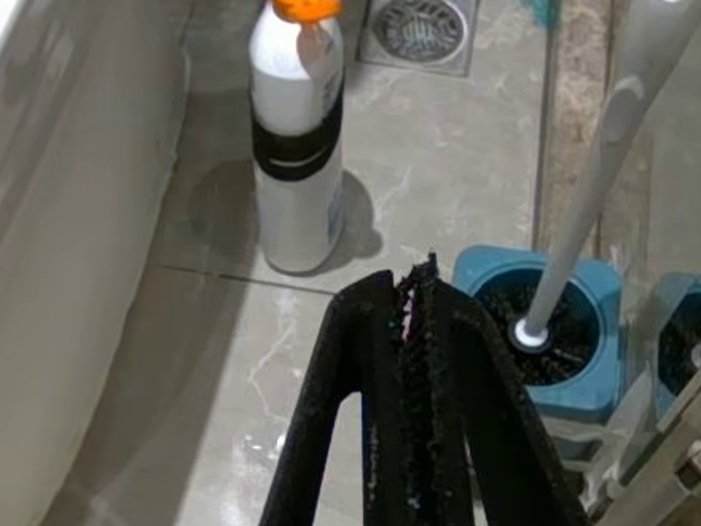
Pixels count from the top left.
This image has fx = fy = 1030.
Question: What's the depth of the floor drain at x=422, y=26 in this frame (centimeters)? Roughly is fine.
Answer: approximately 93 cm

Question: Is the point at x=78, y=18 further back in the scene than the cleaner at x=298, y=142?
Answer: no

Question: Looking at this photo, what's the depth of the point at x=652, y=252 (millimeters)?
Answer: approximately 546 mm

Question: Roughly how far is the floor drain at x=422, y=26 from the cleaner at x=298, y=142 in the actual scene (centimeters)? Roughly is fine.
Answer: approximately 32 cm

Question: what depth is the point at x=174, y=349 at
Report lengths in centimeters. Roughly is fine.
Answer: approximately 77 cm

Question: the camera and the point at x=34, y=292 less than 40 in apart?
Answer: yes

